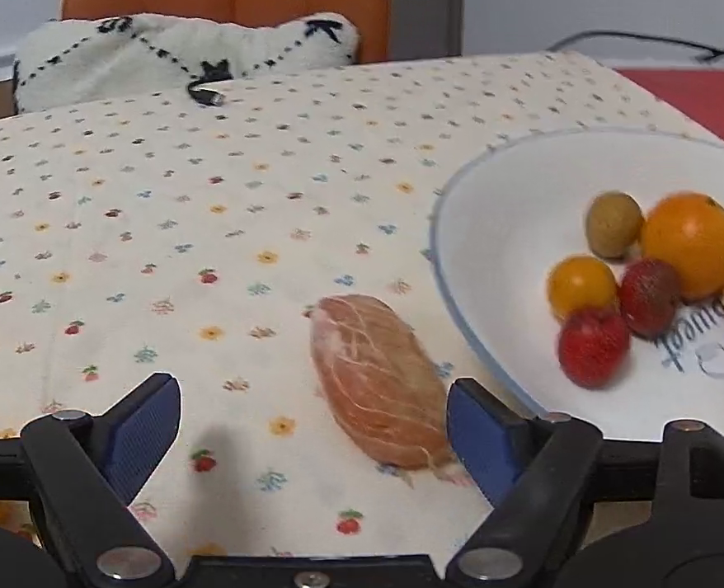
Prompt: what's the real distance the surface at (x=388, y=424) to the surface at (x=695, y=305)
I need it in m.
Response: 0.134 meters

Prompt: what's the real distance the surface at (x=2, y=365) to the surface at (x=478, y=35)
I need it in m.
Response: 1.644 meters

Prompt: what's the real distance the surface at (x=426, y=77) to the surface at (x=591, y=150)
I need it in m.
Response: 0.207 meters

Prompt: Could you estimate how far the surface at (x=426, y=77) is from the camera (m)?
Response: 0.427 meters

Prompt: Report the depth value at the surface at (x=2, y=365). I need it in m.
Response: 0.191 meters

Prompt: Depth reading at the surface at (x=695, y=305) (m)?
Response: 0.211 meters

Prompt: Which is nearer to the camera, would you say: the surface at (x=164, y=326) or the surface at (x=591, y=150)?
Response: The surface at (x=164, y=326)

Prompt: Need the farther of the surface at (x=388, y=424) and the surface at (x=478, y=35) from the camera.
Response: The surface at (x=478, y=35)

